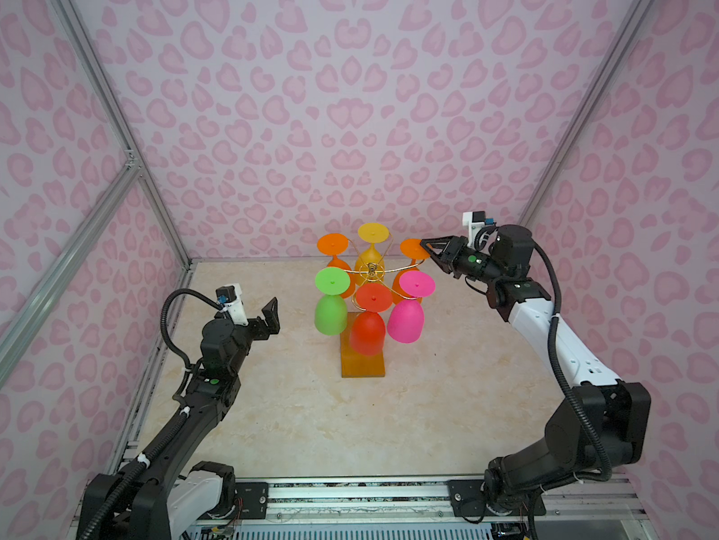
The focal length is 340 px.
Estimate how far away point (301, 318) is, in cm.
106.8
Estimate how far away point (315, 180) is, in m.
1.03
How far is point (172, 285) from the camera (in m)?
1.19
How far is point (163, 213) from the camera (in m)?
1.08
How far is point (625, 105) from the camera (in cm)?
76.8
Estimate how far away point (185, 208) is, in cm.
109.4
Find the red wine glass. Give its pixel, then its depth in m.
(368, 327), 0.740 m
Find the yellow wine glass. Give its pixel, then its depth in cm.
(370, 268), 75.5 cm
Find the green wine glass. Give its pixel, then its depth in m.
(331, 306), 0.771 m
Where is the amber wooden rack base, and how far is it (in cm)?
(352, 363), 94.1 cm
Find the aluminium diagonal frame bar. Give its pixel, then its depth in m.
(126, 174), 0.888 m
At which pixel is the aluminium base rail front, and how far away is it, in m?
(610, 505), 0.743 m
